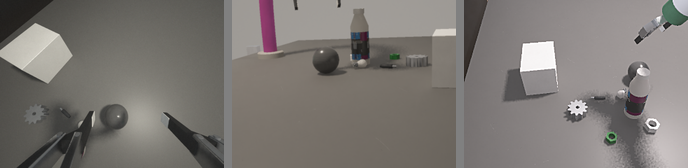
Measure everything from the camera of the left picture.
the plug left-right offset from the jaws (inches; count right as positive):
-6.5
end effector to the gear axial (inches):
4.6
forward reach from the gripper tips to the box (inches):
5.3
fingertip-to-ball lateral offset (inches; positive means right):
-0.5
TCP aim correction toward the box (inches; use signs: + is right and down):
-8.7, -4.2
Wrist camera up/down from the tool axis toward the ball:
down
